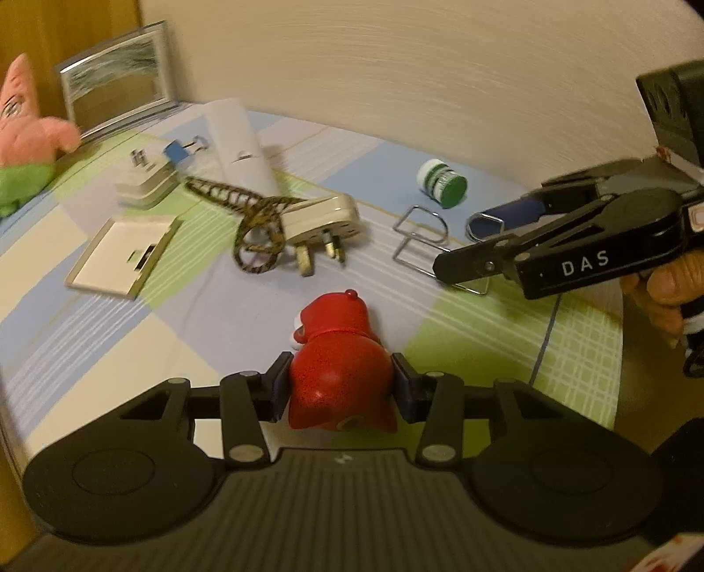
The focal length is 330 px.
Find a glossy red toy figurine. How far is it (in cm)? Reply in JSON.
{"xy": [341, 372], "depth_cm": 11.7}
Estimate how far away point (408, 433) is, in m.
0.14
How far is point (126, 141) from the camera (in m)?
0.39
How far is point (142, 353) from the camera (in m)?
0.17
